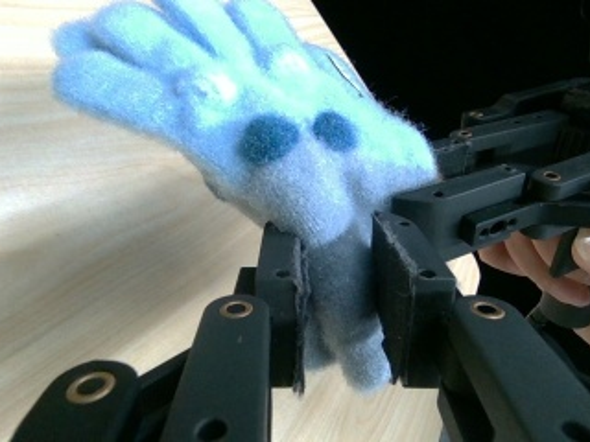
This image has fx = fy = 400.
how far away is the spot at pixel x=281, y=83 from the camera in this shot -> 10.1 cm
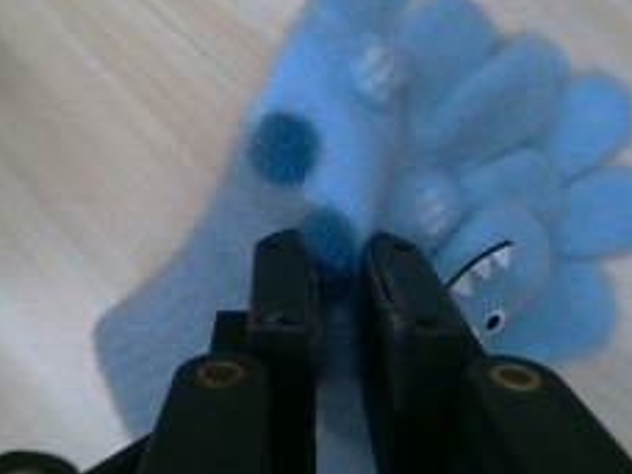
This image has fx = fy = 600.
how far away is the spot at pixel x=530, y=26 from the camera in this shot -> 15.8 cm
